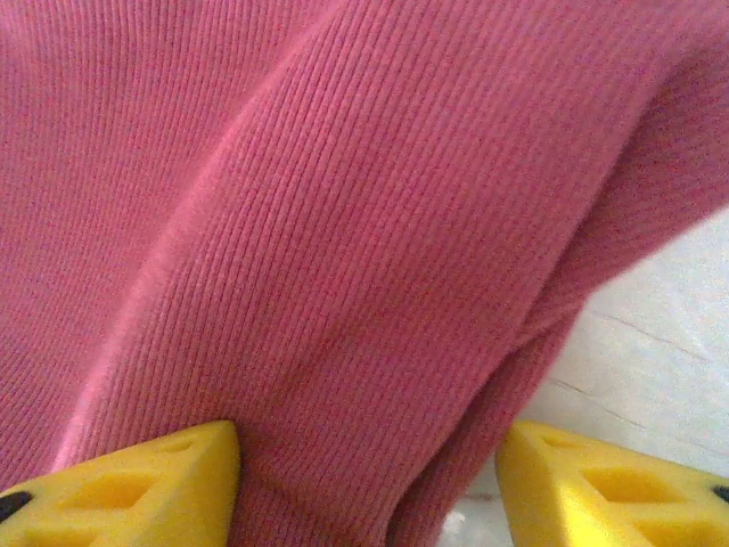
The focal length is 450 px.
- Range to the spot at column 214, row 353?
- 8.7 cm
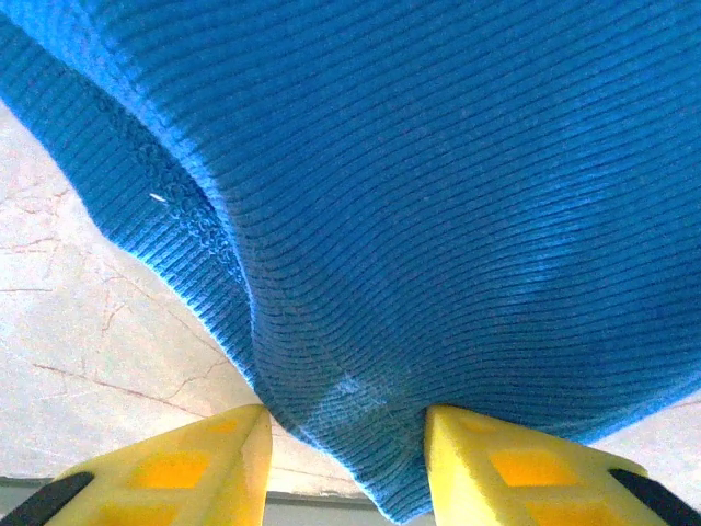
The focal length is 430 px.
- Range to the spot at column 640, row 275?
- 7.0 cm
